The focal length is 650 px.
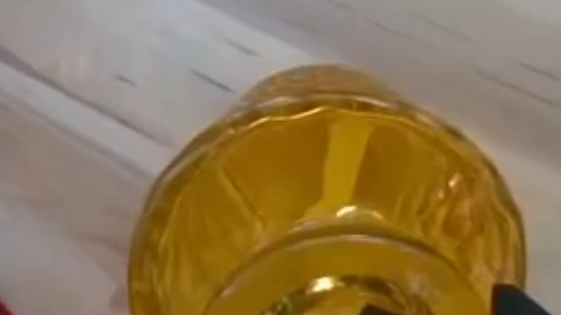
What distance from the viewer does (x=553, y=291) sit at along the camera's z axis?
0.578 feet

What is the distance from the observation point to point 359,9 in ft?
0.630

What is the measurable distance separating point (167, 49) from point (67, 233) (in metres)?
0.073

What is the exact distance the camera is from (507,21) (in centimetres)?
17.7

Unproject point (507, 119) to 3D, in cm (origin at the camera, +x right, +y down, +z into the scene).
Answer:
(6.5, -1.1, 17.9)

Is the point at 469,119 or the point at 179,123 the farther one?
the point at 179,123

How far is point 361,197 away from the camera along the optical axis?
0.102 m

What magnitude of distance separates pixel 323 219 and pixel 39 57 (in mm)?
162

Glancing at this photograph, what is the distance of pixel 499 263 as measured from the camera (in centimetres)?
10.5

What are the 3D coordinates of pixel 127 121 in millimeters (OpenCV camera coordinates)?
(-48, -11, 222)

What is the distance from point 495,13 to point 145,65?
11.0cm

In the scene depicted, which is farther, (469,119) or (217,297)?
(469,119)

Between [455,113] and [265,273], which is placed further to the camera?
[455,113]

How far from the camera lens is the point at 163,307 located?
11.3cm

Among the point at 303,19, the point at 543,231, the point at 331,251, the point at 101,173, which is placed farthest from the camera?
the point at 101,173

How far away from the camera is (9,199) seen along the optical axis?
9.46 inches

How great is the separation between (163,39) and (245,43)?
28 millimetres

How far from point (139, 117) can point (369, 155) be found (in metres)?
0.131

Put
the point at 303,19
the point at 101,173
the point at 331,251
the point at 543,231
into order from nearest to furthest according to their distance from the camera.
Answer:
the point at 331,251
the point at 543,231
the point at 303,19
the point at 101,173

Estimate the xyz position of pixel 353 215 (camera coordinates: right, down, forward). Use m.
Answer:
(0.012, 0.009, 0.102)

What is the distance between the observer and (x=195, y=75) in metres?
0.212

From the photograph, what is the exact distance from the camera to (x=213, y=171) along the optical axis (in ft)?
0.359
